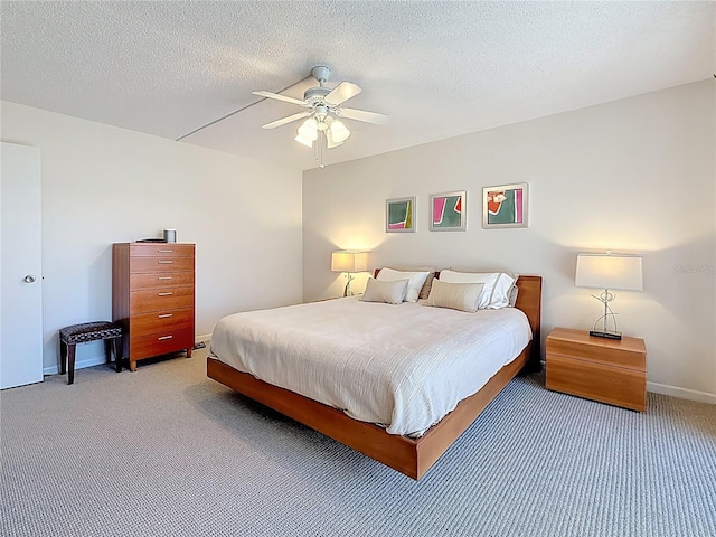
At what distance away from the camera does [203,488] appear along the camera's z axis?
5.91ft

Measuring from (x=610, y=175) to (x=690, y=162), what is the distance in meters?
0.53

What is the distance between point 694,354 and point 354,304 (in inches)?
115

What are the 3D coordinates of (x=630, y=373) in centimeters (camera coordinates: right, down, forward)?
(206, 79, 262)

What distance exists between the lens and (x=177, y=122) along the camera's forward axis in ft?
11.8

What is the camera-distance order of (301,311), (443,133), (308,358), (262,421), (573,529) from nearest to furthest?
1. (573,529)
2. (308,358)
3. (262,421)
4. (301,311)
5. (443,133)

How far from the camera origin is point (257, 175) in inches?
202

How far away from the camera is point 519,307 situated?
3531 millimetres

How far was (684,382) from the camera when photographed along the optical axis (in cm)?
287

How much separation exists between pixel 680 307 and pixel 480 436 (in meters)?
2.08

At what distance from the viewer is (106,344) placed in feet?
12.4

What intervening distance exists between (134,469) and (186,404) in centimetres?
82

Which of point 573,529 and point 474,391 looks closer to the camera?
point 573,529

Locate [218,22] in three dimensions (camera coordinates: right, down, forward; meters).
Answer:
(-0.82, -1.44, 2.03)

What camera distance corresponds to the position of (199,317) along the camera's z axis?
4.58 m

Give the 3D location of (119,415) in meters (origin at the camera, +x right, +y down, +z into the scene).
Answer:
(-1.77, 1.09, 2.57)

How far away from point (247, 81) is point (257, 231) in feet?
8.88

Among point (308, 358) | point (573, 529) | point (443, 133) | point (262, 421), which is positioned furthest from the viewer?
point (443, 133)

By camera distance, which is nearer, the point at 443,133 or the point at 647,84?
the point at 647,84

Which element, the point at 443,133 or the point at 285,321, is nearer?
the point at 285,321

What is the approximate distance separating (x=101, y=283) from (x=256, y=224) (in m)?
2.06

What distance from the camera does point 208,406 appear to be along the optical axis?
2.72 m

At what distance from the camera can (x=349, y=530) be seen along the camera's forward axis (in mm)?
1547
